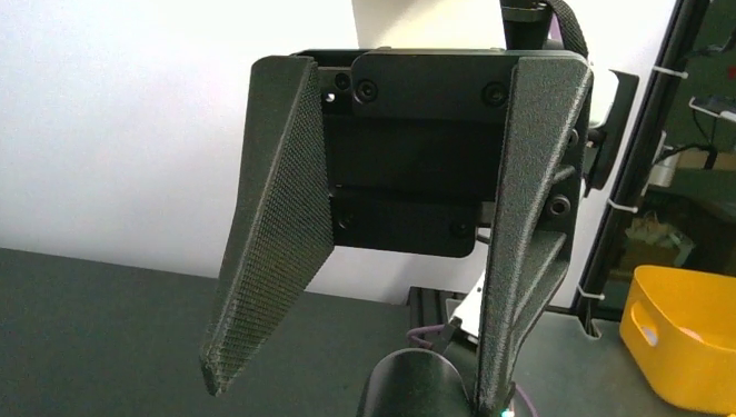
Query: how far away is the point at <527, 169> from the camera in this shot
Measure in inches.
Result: 4.5 in
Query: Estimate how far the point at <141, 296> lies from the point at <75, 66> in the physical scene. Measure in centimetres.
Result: 33.2 cm
